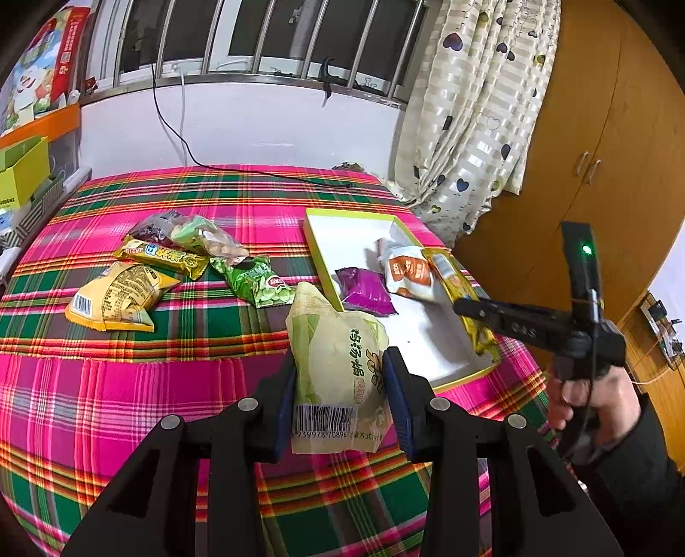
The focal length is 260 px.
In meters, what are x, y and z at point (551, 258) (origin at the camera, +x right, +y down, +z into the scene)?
(0.746, -0.077, 0.724)

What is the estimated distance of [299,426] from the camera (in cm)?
8.4

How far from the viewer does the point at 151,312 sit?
21.2 cm

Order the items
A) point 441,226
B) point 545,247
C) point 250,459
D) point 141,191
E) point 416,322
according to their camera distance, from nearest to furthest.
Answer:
1. point 250,459
2. point 416,322
3. point 141,191
4. point 545,247
5. point 441,226

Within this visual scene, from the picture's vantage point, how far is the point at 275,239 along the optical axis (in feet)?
1.143

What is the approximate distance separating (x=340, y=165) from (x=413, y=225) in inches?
14.91

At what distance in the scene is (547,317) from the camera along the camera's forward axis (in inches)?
6.36

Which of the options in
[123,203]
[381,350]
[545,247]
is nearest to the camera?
[381,350]

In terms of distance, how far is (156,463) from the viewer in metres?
0.047

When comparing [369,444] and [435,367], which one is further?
[435,367]

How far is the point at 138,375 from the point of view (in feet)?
0.534

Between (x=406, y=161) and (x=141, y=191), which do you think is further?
(x=406, y=161)

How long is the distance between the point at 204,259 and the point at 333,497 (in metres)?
0.265

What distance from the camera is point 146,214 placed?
0.325 meters

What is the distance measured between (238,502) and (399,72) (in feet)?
3.207

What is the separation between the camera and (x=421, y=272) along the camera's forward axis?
11.49 inches

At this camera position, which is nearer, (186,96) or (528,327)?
(528,327)

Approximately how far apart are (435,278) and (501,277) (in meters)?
0.834

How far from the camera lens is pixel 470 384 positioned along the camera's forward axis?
241 millimetres

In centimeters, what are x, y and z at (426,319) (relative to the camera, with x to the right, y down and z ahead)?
(9.8, 4.7, 29.5)

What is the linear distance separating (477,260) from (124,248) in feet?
3.798

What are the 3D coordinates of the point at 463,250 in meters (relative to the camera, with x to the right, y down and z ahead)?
(0.538, -0.128, 1.089)

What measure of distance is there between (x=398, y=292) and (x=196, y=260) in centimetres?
23.5
